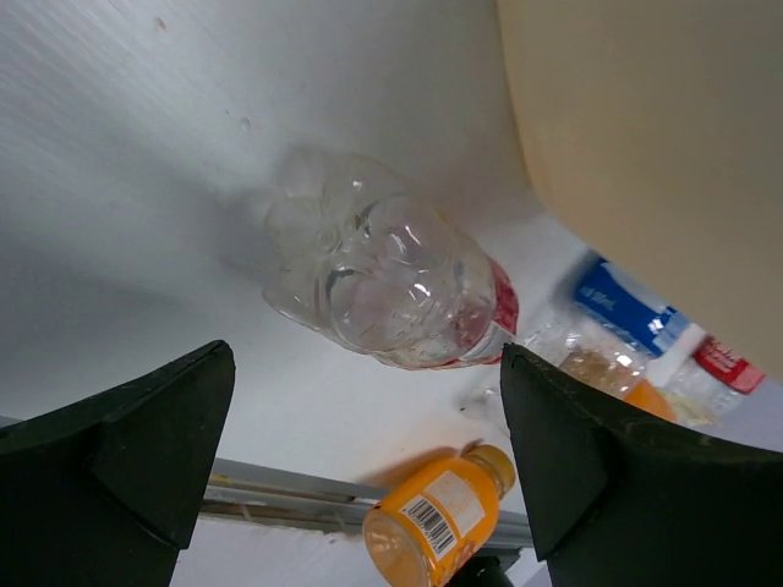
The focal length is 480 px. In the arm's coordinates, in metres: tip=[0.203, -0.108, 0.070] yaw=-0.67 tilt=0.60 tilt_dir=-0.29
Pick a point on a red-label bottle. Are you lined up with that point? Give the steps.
Red-label bottle: at (381, 295)
Going straight down, the gripper lands at: (365, 352)
Error right in the picture ≈ 0.005 m
Error up in the picture ≈ 0.022 m
Picture right, in the arm's axes = (cos(yaw), sin(yaw)) = (cos(-0.67), sin(-0.67)) = (0.784, -0.621)
Picture up, in the arm's axes = (-sin(yaw), cos(yaw)) = (0.621, 0.784)
Move = error right × picture right + error up × picture up = 0.005 × (0.784, -0.621) + 0.022 × (0.621, 0.784) = (0.018, 0.014) m
Target = tip + move = (0.203, -0.108) + (0.018, 0.014) = (0.221, -0.094) m
Distance to move = √(0.018² + 0.014²) = 0.023 m
Lined up (within 0.02 m)? 0.023 ≥ 0.02, so no
